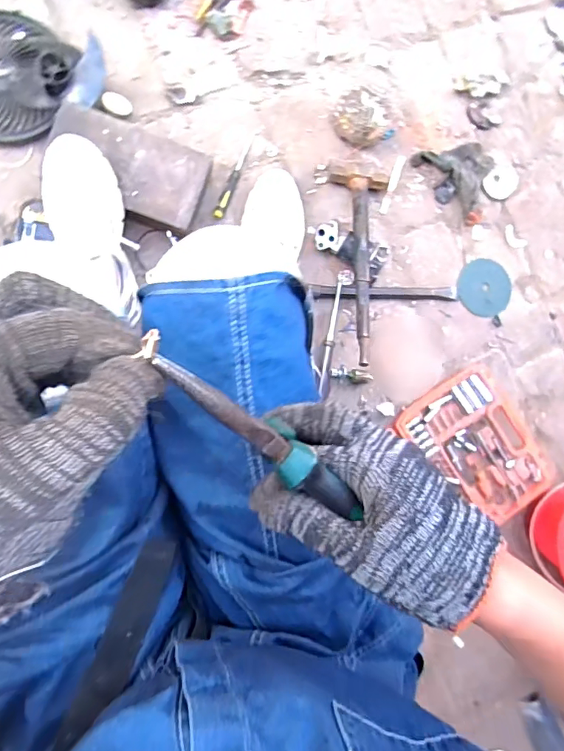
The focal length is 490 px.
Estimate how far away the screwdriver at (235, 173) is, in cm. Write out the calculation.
Opposite edges: (252, 136), (216, 220)
Physical size parallel to the image plane ≈ 14.7 cm
Size in the image = √((252 - 216)² + (220 - 136)²) = 91 px
Depth = focal length × physical size / size in the image = 490 × 14.7 / 91 = 79.2 cm
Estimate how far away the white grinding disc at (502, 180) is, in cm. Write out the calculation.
Opposite edges: (481, 183), (518, 183)
Physical size parallel to the image plane ≈ 6.5 cm
Size in the image = 518 - 481 = 37 px
Depth = focal length × physical size / size in the image = 490 × 6.5 / 37 = 86.1 cm
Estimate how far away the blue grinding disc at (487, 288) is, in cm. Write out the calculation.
Opposite edges: (483, 258), (483, 318)
Physical size parallel to the image plane ≈ 10.4 cm
Size in the image = 318 - 258 = 60 px
Depth = focal length × physical size / size in the image = 490 × 10.4 / 60 = 84.9 cm
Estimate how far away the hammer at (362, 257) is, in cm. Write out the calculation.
Opposite edges: (379, 174), (358, 371)
Physical size parallel to the image plane ≈ 30.5 cm
Size in the image = √((379 - 358)² + (371 - 174)²) = 198 px
Depth = focal length × physical size / size in the image = 490 × 30.5 / 198 = 75.5 cm
